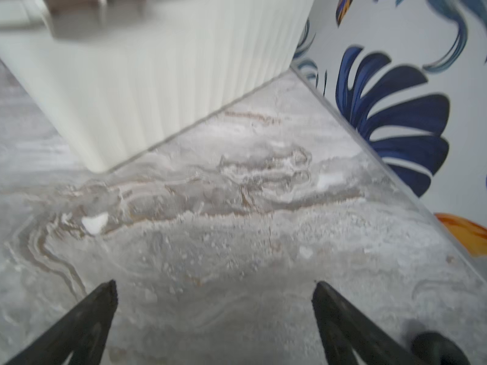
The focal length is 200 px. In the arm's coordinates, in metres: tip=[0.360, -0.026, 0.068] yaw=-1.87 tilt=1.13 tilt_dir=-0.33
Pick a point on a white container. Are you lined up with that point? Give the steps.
White container: at (153, 78)
Spot straight below the gripper: (211, 313)
Offset right in the picture: about -0.053 m
Offset up in the picture: about 0.143 m
Picture right, in the arm's axes = (cos(yaw), sin(yaw)) = (cos(-1.87), sin(-1.87)) = (-0.295, -0.956)
Picture up, in the arm's axes = (-sin(yaw), cos(yaw)) = (0.956, -0.295)
Move = offset right * picture right + offset up * picture up = -0.053 * (-0.295, -0.956) + 0.143 * (0.956, -0.295) = (0.152, 0.008) m
New position = tip + move = (0.360, -0.026) + (0.152, 0.008) = (0.512, -0.018) m
Distance to move = sqrt(0.152^2 + 0.008^2) = 0.152 m
Lined up (within 0.02 m)? 0.152 >= 0.02, so no
